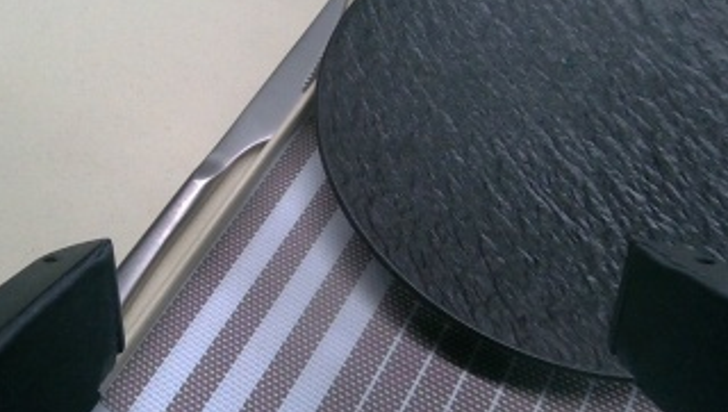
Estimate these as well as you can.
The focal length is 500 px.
Camera distance of the spot at 503,126? No need to be exact. Write numbers in words.
twenty-one centimetres
The spot at 324,44 — depth? No need to be exact. Write numbers in words.
twenty-four centimetres
I want to know how far the spot at 513,176 is from the camera. No need to be exact. Write numbers in words.
twenty centimetres
Of the two, the spot at 176,290 and the spot at 715,44, which one is farther back?
the spot at 715,44
The spot at 485,103 is how far from the camera? No need to be exact. Write numbers in words.
twenty-one centimetres
